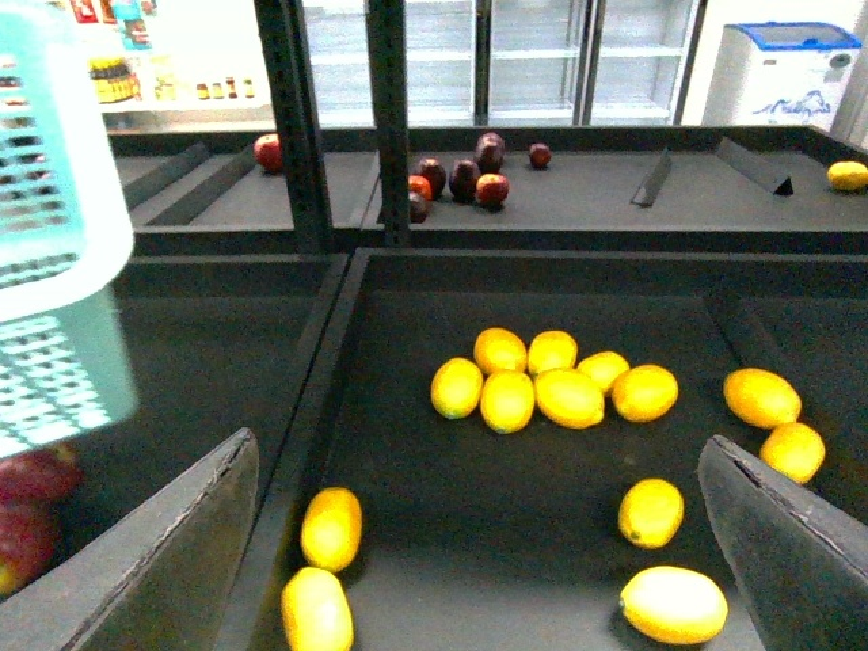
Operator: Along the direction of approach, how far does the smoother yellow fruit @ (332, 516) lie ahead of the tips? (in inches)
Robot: 10.9 inches
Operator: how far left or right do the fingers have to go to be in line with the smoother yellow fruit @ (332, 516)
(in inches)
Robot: left by 4.1 inches
